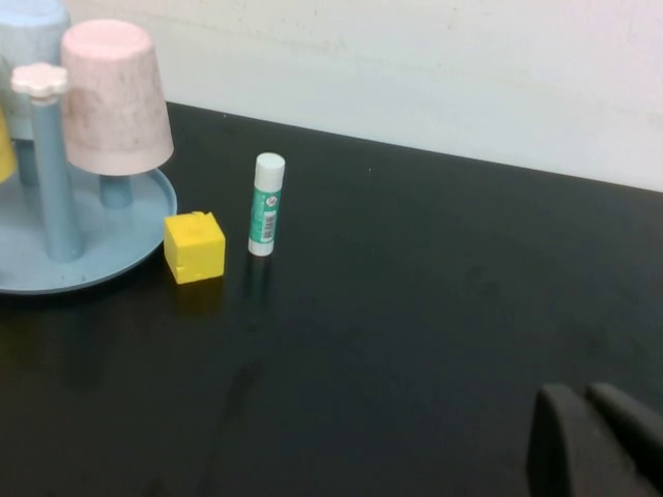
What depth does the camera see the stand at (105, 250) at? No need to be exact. It's about 41 centimetres away.
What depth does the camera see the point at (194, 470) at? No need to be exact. It's about 31 centimetres away.
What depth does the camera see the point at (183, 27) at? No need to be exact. It's about 54 centimetres away.
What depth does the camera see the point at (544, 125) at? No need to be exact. It's about 57 centimetres away.
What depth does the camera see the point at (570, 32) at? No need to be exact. It's about 52 centimetres away.
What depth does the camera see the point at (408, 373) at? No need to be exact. It's about 38 centimetres away.
